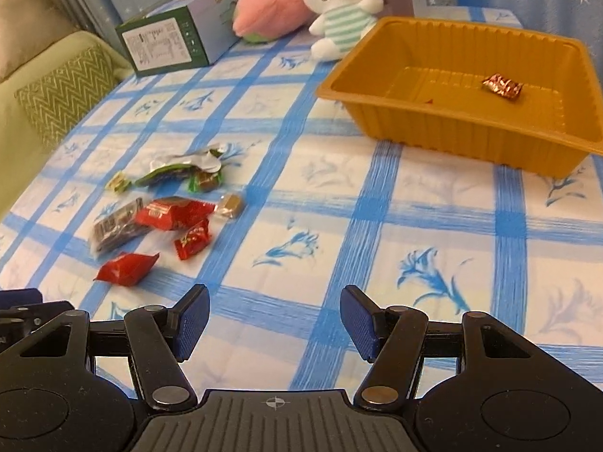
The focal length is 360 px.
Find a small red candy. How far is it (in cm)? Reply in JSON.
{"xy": [193, 239], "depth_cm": 31.7}
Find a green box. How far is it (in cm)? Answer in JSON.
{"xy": [171, 39], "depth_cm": 59.7}
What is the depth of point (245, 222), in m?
0.34
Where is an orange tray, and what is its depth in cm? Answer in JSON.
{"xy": [375, 43], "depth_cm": 38.5}
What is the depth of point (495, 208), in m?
0.26
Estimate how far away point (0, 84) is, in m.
1.09
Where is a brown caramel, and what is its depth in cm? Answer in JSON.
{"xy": [229, 205], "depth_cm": 34.2}
